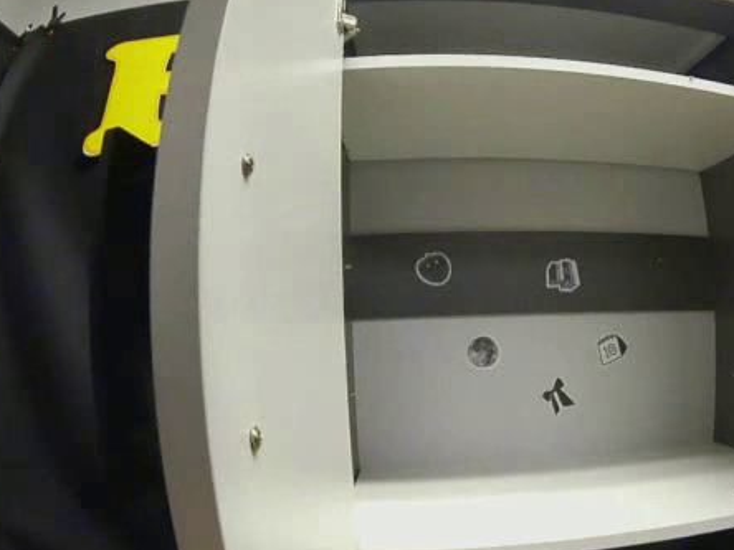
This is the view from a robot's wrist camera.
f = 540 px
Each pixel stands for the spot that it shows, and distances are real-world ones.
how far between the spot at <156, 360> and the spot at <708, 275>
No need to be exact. About 76 cm.
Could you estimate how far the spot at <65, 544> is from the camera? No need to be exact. About 75 cm.
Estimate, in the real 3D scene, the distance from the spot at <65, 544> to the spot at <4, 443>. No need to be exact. About 24 cm.
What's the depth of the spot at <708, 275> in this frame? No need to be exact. About 65 cm.
